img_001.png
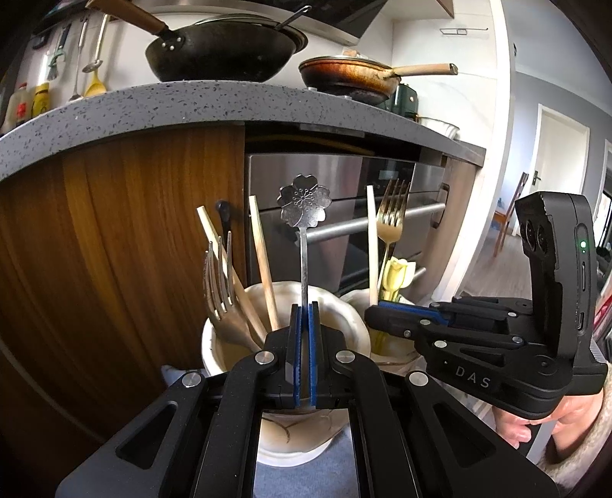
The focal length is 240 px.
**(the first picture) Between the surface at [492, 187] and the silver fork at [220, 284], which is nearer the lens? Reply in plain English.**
The silver fork at [220, 284] is nearer the lens.

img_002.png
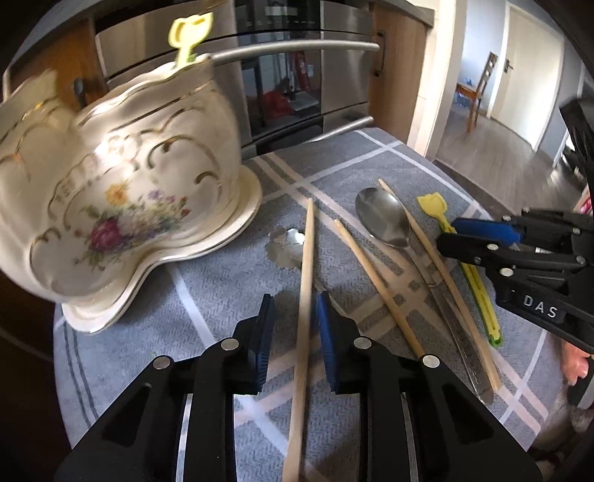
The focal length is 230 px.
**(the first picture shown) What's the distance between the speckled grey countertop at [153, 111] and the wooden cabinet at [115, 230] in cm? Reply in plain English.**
About 13.1 cm.

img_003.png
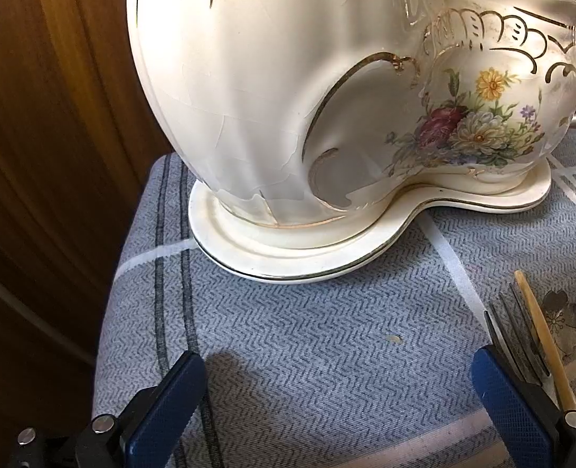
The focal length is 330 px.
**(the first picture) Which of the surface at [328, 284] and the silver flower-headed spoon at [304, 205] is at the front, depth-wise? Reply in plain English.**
I'd say the silver flower-headed spoon at [304, 205].

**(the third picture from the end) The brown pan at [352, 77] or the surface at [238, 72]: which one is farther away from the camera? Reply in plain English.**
Farther: the brown pan at [352, 77]

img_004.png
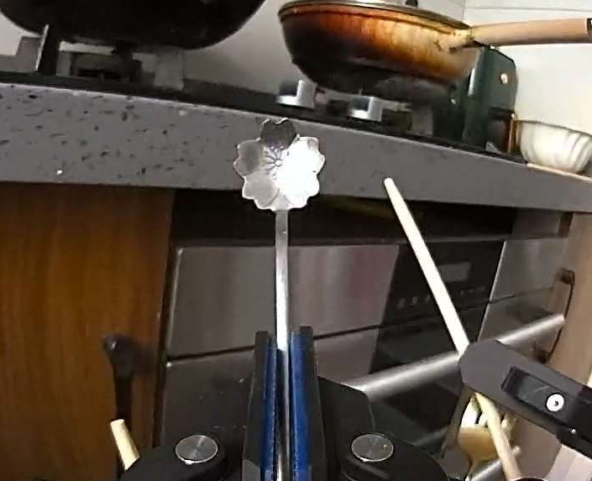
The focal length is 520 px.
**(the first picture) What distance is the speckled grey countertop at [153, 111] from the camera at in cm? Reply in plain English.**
It's roughly 14.7 cm from the lens.

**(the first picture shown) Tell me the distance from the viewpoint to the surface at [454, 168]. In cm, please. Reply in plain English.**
Roughly 62.2 cm.

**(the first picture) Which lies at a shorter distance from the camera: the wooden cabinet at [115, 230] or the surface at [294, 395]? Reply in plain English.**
The surface at [294, 395] is closer.

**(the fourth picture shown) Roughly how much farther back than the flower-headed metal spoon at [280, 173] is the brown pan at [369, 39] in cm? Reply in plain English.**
Approximately 47.8 cm.

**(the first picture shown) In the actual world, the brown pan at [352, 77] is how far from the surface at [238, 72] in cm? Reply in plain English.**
Somewhere around 30.6 cm.

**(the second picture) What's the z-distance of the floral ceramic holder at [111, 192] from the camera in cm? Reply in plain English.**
7.3 cm from the camera.

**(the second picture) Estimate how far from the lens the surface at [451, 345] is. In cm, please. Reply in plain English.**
The depth is 10.6 cm.

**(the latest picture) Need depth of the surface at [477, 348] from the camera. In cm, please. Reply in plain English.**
I'd estimate 17.0 cm.

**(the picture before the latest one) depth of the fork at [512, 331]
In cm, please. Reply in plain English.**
Around 10.2 cm.

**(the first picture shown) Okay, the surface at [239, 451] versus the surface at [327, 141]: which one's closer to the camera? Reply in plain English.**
That's the surface at [239, 451].

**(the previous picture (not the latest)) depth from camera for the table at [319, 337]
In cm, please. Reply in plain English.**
I'd estimate 11.7 cm.

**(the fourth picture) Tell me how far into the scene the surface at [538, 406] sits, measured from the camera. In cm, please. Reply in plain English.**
Around 14.5 cm.

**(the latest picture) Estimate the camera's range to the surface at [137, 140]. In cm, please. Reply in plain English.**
The depth is 23.6 cm.

